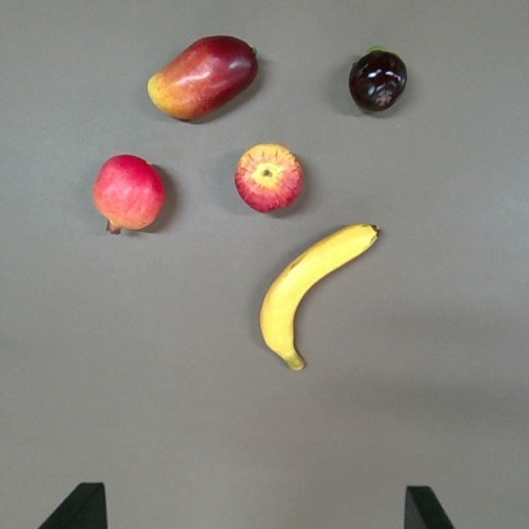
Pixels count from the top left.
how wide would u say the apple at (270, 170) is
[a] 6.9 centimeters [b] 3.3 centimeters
[a] 6.9 centimeters
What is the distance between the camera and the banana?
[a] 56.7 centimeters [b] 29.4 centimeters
[a] 56.7 centimeters
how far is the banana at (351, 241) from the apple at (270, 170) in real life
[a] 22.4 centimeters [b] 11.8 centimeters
[b] 11.8 centimeters
